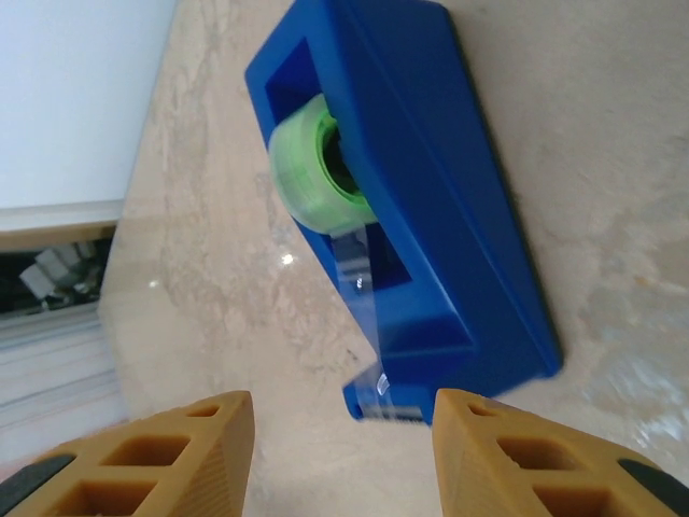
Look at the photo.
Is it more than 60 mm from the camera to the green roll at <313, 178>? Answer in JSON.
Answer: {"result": true}
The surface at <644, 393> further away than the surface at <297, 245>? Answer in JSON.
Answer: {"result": false}
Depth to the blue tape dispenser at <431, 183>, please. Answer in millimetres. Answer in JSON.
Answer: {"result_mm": 137}
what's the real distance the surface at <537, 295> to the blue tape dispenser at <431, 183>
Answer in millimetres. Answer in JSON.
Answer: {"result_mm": 60}
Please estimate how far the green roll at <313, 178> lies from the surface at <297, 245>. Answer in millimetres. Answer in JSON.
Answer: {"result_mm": 154}
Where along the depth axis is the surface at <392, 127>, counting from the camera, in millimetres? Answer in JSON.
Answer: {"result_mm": 133}
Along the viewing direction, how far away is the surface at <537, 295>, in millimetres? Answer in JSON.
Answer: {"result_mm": 154}
